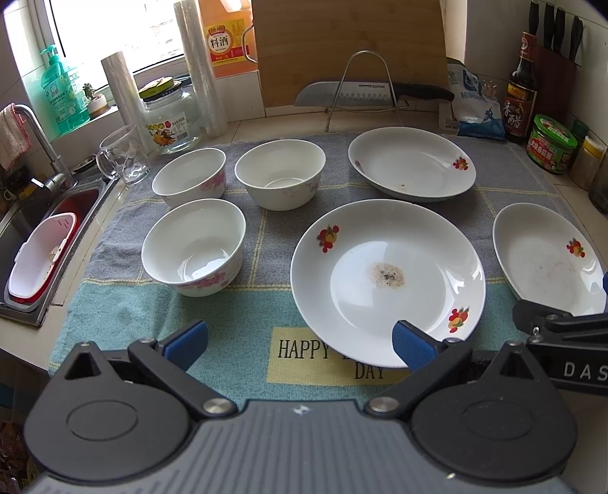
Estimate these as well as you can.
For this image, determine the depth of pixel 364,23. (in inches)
around 14.3 in
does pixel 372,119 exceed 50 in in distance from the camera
no
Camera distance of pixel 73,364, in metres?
around 0.067 m
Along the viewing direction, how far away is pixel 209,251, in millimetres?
around 304 mm
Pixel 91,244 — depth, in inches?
around 14.4 in
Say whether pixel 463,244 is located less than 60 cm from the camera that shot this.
yes
